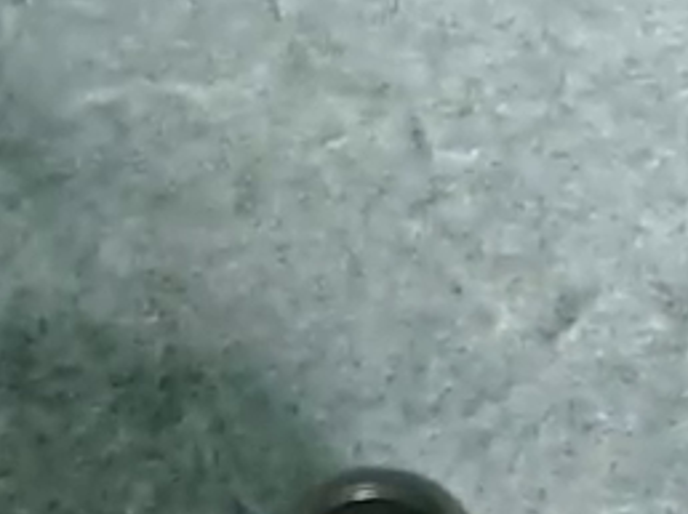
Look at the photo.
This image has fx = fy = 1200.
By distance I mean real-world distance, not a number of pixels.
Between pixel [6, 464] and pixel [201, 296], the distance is 0.04 meters.
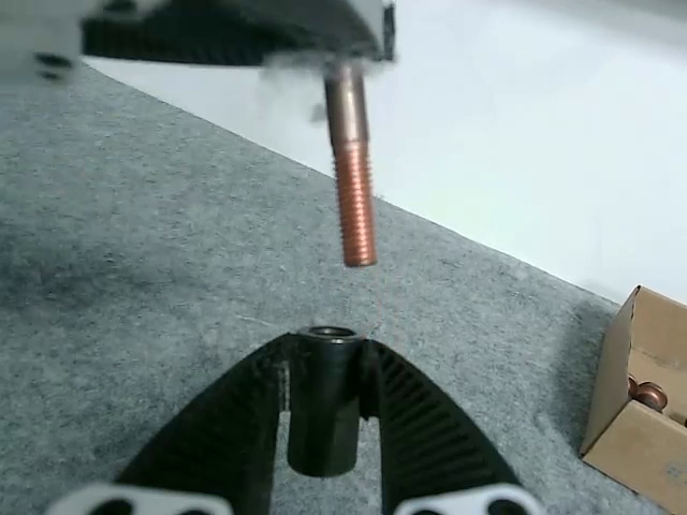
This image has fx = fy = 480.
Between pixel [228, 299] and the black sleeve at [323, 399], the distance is 0.22 meters.
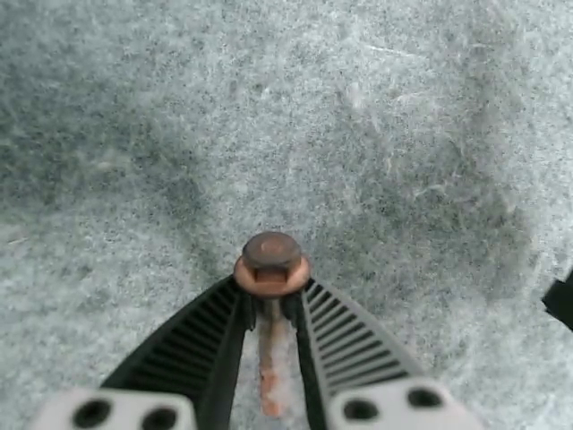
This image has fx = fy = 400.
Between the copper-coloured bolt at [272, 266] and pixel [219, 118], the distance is 0.09 meters.
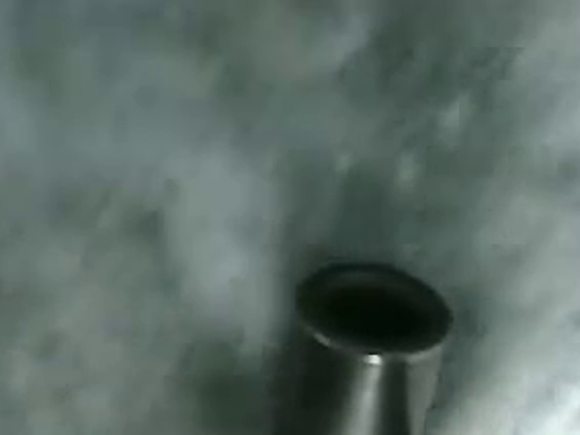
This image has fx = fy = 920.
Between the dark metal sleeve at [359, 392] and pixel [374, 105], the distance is 0.03 meters.
